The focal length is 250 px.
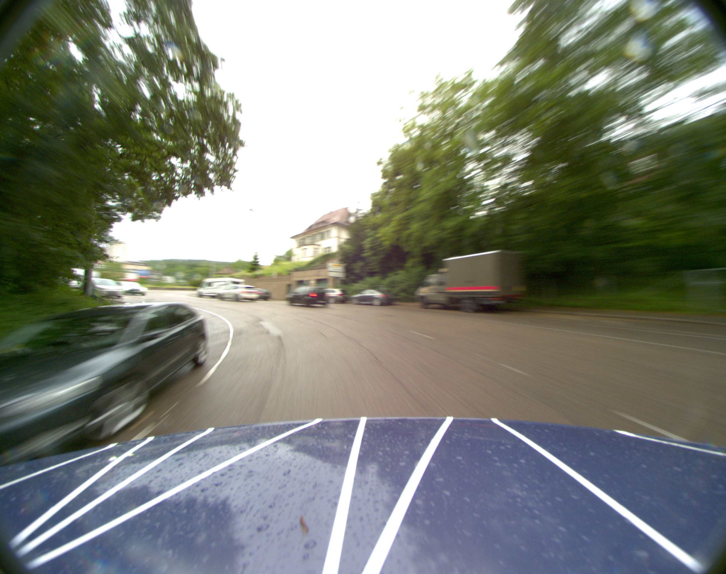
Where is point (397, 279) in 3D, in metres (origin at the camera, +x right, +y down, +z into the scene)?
(3.25, -1.03, 24.88)

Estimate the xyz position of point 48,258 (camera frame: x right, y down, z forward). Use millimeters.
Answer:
(-9133, -907, 7368)

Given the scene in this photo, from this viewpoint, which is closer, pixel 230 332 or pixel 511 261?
pixel 230 332

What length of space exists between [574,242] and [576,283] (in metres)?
2.60

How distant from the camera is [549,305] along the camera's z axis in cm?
1375

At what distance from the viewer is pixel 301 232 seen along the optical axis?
54944 mm

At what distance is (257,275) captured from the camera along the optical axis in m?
37.6

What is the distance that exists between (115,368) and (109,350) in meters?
0.63

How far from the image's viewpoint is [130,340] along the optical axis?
4.33 meters

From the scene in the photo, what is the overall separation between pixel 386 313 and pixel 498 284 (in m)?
6.13

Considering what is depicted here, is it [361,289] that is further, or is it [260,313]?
[361,289]

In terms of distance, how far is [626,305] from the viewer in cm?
1091

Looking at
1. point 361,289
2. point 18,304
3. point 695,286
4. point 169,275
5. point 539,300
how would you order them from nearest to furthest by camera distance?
1. point 18,304
2. point 695,286
3. point 539,300
4. point 361,289
5. point 169,275

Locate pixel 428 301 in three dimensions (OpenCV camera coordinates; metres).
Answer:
(4.09, 0.73, 16.15)

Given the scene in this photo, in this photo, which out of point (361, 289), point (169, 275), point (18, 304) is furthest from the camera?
point (169, 275)

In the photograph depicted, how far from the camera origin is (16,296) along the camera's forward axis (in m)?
7.59

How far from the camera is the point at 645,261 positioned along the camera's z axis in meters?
12.6

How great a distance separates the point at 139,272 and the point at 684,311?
89.5 metres

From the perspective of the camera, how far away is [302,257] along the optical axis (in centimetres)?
4902

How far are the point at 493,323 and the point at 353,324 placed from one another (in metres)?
5.73

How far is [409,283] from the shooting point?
22755 millimetres

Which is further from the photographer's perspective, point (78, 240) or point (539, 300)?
point (539, 300)

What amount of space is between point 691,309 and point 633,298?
157cm
